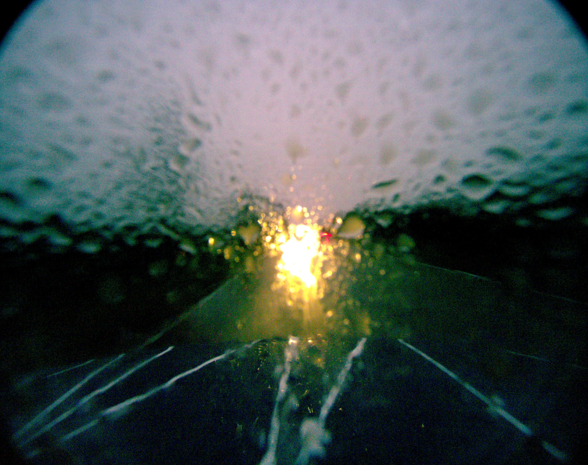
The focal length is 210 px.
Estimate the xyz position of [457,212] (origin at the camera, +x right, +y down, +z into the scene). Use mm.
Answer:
(10809, -1449, 13724)

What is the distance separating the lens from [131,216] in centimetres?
865

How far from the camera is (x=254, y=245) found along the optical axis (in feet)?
87.5

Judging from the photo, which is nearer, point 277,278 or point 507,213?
point 277,278

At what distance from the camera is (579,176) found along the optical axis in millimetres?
7903

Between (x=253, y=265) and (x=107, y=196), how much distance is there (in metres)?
6.78

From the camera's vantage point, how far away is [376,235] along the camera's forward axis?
2616 cm

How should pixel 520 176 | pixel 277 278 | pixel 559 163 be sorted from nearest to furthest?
pixel 277 278 → pixel 559 163 → pixel 520 176

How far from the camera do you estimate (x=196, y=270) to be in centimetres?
1109

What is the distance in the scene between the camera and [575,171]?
803cm

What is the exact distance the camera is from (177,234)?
32.6 ft

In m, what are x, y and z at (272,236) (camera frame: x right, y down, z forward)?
(-4.97, 0.39, 45.06)

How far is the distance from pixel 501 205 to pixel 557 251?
397 centimetres

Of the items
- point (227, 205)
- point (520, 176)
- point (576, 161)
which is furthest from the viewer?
point (227, 205)

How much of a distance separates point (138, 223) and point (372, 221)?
1099 inches

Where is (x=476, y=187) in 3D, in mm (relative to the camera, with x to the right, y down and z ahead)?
(12985, -3406, 14801)

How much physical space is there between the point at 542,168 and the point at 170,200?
1793cm

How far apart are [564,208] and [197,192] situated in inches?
708

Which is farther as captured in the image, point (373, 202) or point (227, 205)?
point (373, 202)

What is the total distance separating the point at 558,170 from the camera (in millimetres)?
9087

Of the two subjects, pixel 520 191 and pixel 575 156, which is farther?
pixel 520 191

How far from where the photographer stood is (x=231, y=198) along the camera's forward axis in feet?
87.5

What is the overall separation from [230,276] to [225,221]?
19.0 m
